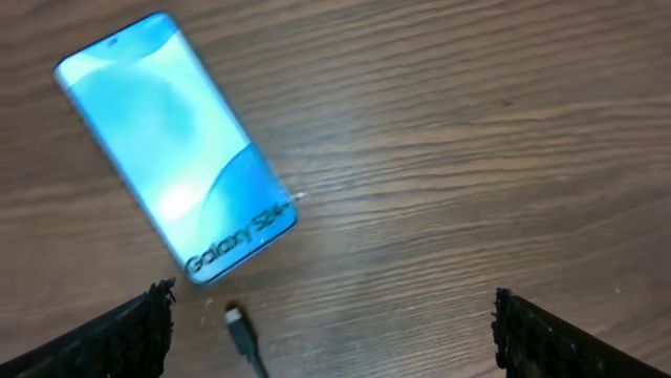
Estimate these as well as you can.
Question: How far does the hand need to go straight ahead to be even with the phone @ (173, 147)?
Answer: 12.2 centimetres

Question: Work out how far left or right the phone @ (173, 147) is from the claw.
Answer: left by 9.7 centimetres

